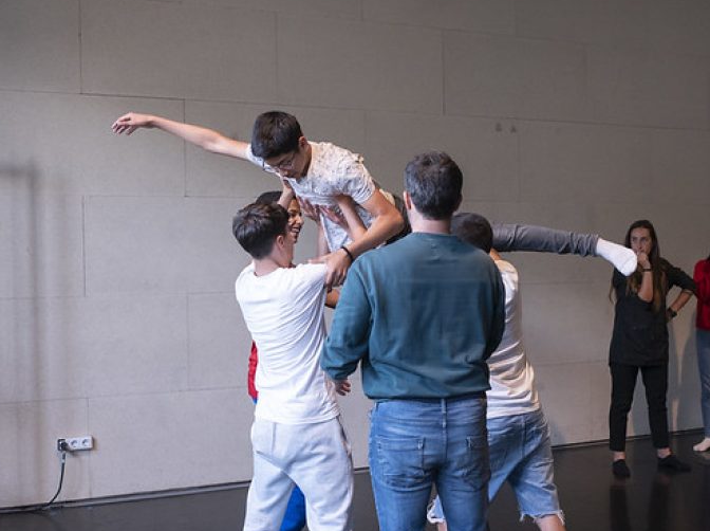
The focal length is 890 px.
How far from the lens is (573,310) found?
5992 mm

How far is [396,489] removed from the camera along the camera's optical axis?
2255 mm

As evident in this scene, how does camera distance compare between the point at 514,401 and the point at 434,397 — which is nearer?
the point at 434,397

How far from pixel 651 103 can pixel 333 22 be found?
96.2 inches

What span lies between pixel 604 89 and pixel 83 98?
3.42 metres

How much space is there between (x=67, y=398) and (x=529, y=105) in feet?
11.1

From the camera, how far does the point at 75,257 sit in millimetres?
4818

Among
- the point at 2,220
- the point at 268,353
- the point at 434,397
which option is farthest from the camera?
the point at 2,220

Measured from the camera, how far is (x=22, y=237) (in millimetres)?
4736

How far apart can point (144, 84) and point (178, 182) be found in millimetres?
559

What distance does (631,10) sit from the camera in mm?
6160

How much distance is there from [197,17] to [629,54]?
120 inches

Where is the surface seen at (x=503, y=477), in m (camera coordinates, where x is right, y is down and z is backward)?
(0.48, 0.69, -2.86)

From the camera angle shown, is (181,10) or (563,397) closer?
(181,10)

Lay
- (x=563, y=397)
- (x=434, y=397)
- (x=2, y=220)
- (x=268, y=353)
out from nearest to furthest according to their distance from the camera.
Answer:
(x=434, y=397) → (x=268, y=353) → (x=2, y=220) → (x=563, y=397)

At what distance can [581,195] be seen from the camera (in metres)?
5.98

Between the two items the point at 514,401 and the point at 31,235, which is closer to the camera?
the point at 514,401

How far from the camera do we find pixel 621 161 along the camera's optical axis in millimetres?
6129

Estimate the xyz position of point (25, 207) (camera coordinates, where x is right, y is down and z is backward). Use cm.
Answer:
(-170, -30, -473)

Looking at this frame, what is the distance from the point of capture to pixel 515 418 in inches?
111

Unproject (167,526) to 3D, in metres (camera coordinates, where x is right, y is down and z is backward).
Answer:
(-0.90, 1.25, -4.34)

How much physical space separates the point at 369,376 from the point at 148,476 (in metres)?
2.98

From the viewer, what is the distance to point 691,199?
251 inches
